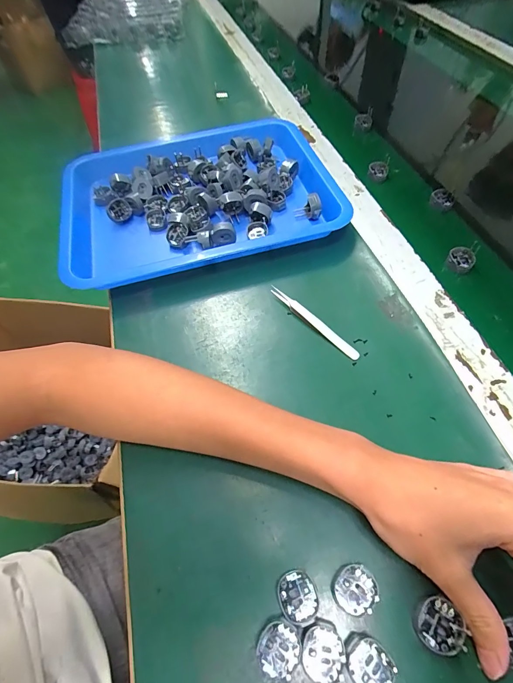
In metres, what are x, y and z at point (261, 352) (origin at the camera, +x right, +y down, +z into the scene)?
(0.005, 0.010, 0.334)

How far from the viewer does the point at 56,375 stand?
25.3 cm

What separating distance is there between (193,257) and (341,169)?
27.1 centimetres

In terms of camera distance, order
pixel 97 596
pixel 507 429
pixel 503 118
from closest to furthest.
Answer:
pixel 507 429 < pixel 97 596 < pixel 503 118

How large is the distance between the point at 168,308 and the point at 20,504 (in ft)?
1.993

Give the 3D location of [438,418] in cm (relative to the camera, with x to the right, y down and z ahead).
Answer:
(15.0, 6.3, 28.6)

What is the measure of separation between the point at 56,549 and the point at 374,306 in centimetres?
47.8

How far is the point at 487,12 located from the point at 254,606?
56.62 inches

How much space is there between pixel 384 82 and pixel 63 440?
4.307 ft

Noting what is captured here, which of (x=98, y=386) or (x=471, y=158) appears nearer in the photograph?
(x=98, y=386)

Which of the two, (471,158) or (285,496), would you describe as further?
(471,158)

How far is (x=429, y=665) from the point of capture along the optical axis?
207mm

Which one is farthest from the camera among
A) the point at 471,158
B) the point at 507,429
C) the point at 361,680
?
the point at 471,158

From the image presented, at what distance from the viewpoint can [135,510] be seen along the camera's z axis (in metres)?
0.266

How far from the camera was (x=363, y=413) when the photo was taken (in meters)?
0.297

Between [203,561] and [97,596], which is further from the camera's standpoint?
[97,596]

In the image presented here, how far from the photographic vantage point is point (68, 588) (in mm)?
376

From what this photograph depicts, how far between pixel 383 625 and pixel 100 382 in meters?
0.245

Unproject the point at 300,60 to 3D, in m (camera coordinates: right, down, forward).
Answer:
(0.086, -0.549, 0.679)

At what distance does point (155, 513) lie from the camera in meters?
0.264

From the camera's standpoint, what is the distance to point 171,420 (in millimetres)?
243

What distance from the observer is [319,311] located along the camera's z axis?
14.15 inches

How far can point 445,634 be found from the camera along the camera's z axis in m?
0.208
